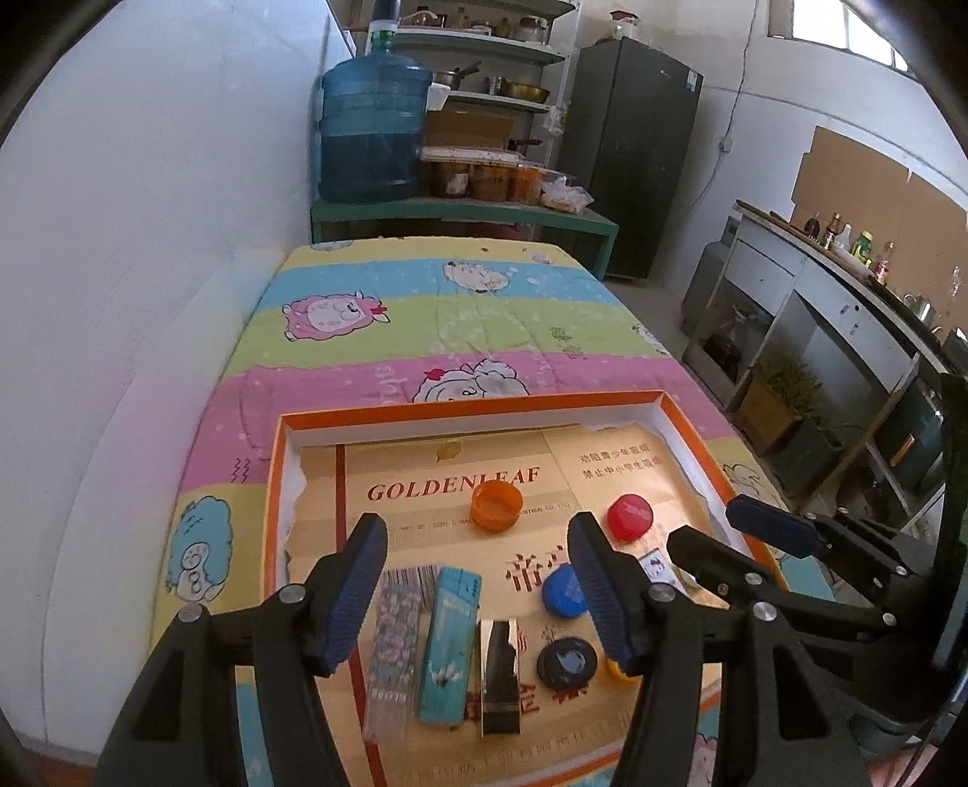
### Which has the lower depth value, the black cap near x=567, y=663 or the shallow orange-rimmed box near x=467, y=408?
black cap

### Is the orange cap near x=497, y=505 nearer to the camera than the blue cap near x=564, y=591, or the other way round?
blue cap

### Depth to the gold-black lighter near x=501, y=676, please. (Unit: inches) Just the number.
5.5

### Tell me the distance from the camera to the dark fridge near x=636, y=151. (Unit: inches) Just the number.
56.3

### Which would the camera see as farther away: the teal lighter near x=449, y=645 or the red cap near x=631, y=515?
red cap

